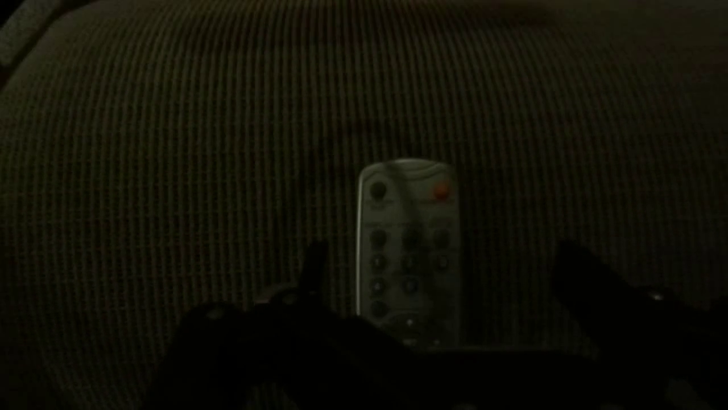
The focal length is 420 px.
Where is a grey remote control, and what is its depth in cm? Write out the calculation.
Position in the image: (408, 227)
Edges: (355, 252), (460, 252)
Apparent size = 460 - 355 = 105 px
Actual size ≈ 4.8 cm
Depth = focal length · actual size / apparent size = 420 · 4.8 / 105 = 19.2 cm
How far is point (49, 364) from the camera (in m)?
0.21
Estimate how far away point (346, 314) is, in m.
0.20
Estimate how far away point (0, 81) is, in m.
0.24
